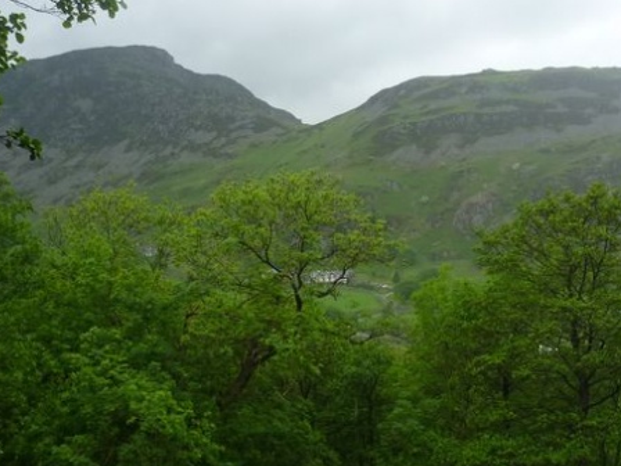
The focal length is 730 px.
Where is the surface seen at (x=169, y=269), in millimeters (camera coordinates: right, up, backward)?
(-7590, -2020, -39763)

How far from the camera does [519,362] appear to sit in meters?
25.2

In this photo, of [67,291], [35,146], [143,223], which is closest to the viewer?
[35,146]

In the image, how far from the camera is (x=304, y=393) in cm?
3167

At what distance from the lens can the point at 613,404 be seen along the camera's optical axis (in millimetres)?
27221

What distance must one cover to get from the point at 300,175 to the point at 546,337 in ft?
33.5

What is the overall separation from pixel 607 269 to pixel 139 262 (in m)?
20.9

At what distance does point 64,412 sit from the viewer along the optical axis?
18.8 m

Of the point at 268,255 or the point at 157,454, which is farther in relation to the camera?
the point at 268,255

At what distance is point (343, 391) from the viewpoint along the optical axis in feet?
100.0

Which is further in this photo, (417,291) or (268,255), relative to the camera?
(417,291)

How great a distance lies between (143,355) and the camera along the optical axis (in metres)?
22.1

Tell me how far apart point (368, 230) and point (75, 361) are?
1027 centimetres

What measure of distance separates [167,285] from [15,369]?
32.6 ft

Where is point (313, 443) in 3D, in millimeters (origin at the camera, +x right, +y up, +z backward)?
(115, -6893, -23650)

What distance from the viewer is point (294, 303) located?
23.7 metres

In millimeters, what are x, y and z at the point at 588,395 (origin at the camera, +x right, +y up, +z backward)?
(9616, -5638, -24763)

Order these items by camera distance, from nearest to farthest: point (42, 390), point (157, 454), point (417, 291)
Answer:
point (157, 454), point (42, 390), point (417, 291)

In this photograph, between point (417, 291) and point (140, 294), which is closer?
point (140, 294)

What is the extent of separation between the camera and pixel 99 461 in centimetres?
1874

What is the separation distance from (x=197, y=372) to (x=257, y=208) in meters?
5.73

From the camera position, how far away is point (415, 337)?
32406 mm

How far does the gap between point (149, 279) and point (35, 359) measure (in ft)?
19.9
